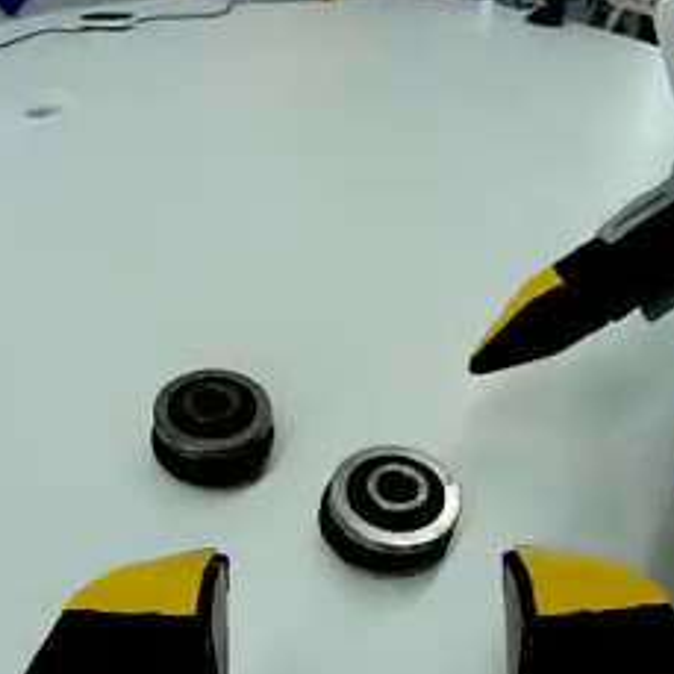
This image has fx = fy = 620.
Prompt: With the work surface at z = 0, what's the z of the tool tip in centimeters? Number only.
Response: 6

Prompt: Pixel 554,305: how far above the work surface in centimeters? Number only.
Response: 5

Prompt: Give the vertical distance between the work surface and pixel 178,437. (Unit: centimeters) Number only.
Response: 2

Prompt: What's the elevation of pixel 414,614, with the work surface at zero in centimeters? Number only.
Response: 0

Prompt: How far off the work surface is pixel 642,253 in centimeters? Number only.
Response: 8

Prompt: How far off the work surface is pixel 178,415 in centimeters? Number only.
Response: 2

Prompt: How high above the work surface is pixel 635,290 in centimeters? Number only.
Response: 6

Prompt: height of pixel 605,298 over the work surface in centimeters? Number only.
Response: 6

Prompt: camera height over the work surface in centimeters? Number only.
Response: 17

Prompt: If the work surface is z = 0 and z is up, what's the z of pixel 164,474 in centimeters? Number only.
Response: 0

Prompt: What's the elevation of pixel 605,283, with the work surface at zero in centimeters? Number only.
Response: 6

